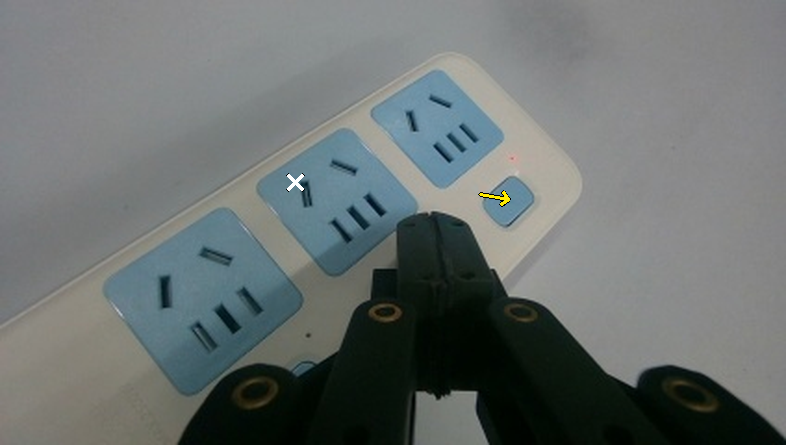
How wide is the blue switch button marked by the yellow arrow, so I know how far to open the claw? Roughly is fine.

1 centimeter

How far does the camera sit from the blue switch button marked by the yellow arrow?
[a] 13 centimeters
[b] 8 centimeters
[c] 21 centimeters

[a]

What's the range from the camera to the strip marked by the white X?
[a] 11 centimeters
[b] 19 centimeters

[a]

